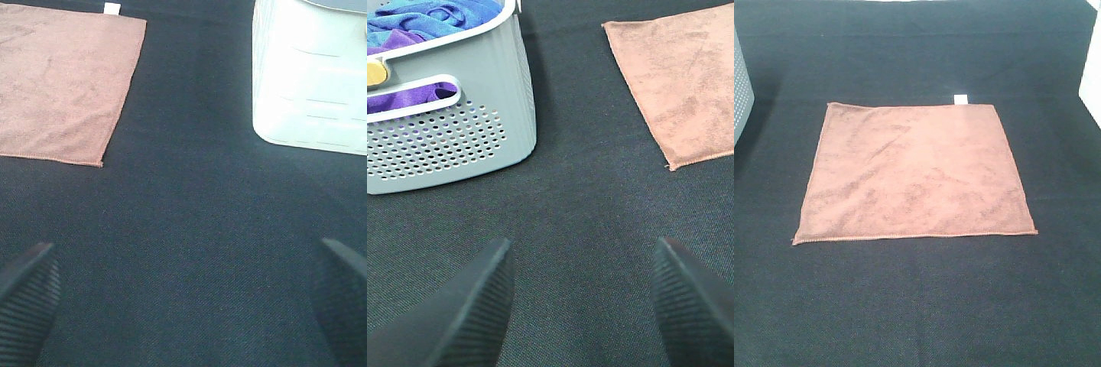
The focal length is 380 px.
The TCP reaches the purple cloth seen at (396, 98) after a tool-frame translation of 0.177 m left, 0.002 m up and 0.272 m forward.
